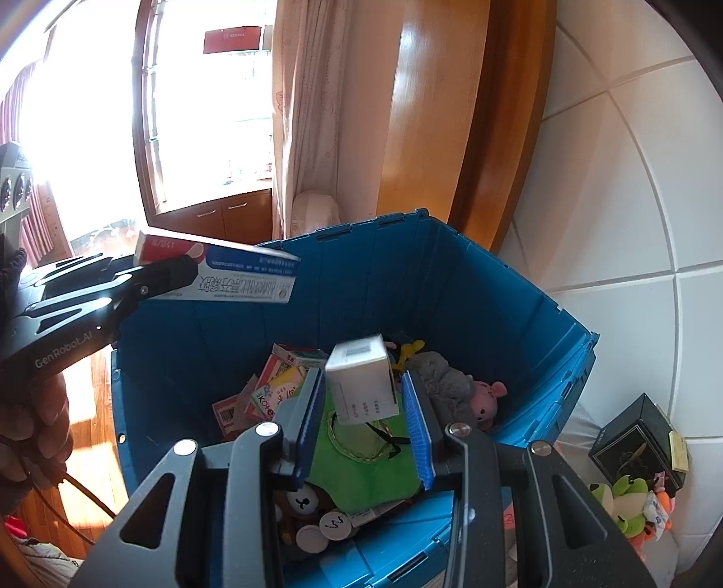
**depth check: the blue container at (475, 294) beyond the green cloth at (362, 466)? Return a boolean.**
true

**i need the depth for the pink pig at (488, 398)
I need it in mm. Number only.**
444

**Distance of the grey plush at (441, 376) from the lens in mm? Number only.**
434

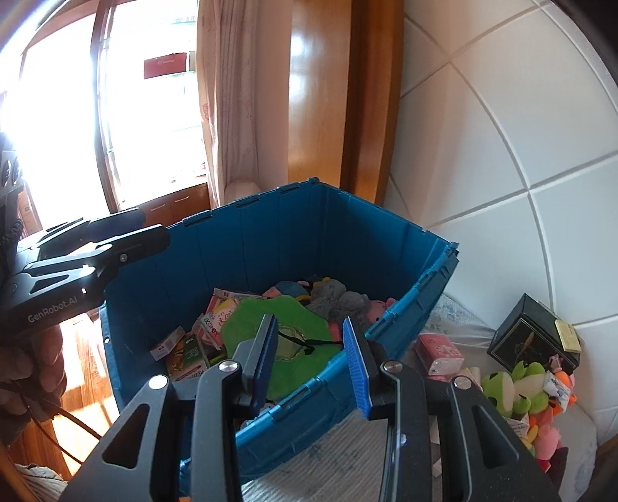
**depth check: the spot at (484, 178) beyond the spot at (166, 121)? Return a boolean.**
false

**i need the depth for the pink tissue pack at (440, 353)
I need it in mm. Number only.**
452

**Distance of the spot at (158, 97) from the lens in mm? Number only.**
978

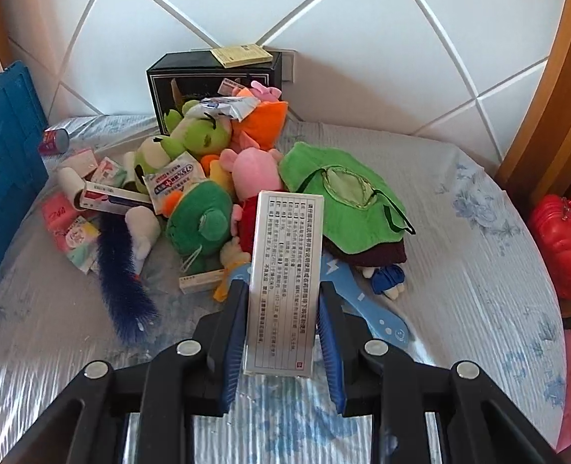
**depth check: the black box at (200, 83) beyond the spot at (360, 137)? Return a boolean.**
false

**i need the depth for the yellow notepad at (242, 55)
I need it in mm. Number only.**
550

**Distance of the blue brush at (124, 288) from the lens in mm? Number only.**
361

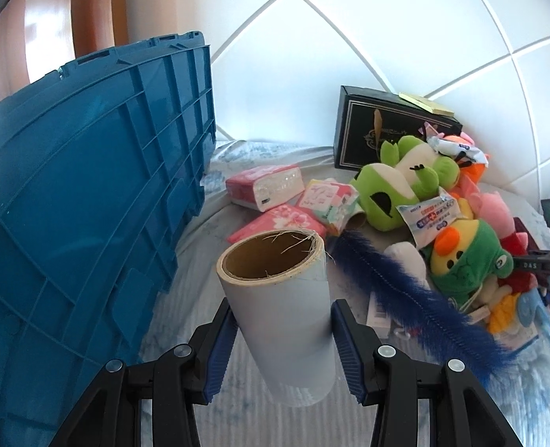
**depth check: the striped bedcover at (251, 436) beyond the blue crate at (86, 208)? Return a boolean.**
true

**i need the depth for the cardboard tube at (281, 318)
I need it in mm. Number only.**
89

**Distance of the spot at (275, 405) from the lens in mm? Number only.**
217

